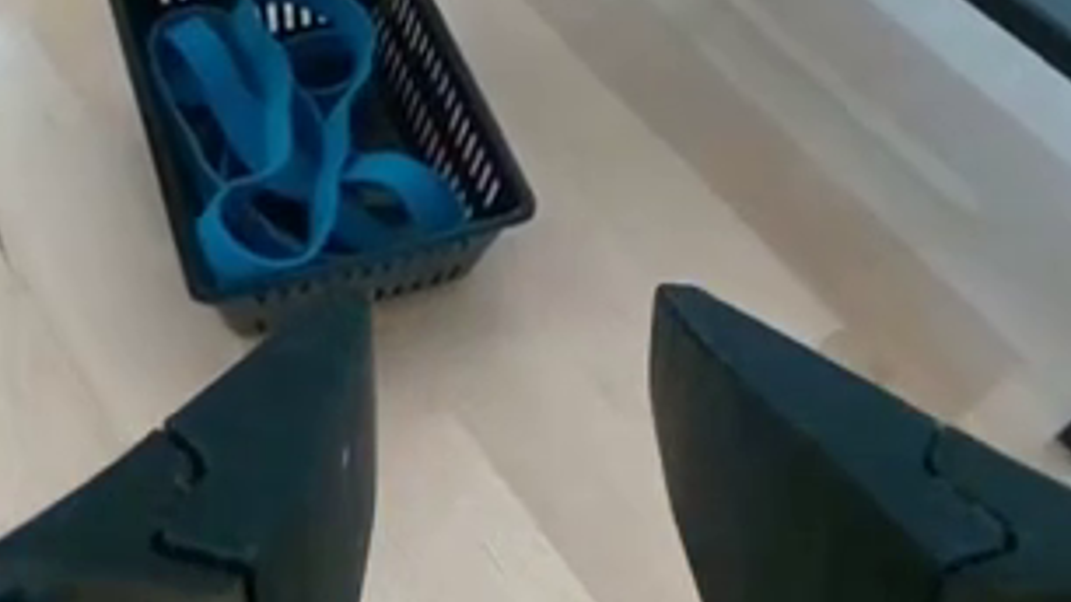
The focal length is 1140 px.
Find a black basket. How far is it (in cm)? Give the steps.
Location: (421, 113)
Endpoints: (154, 153), (468, 68)
Size in the image = √((468 - 154)² + (153 - 68)²) = 325 px
Actual size ≈ 11.1 cm
Distance from the camera = focal length × actual size / size in the image = 1140 × 11.1 / 325 = 38.9 cm
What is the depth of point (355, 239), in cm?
37.9
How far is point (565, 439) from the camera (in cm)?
37.8
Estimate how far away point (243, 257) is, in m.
0.356
